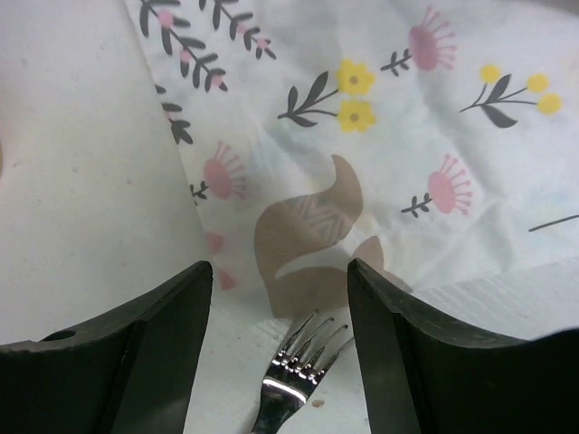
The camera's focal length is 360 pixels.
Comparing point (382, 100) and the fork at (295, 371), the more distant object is the fork at (295, 371).
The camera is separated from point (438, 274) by 152 mm.
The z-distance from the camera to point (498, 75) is 136 mm.
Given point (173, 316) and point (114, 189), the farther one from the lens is point (114, 189).
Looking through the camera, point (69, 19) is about 151 mm away.
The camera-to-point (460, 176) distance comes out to 144 mm.
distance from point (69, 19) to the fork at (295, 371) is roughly 185 mm
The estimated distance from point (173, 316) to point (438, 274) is 109 mm.
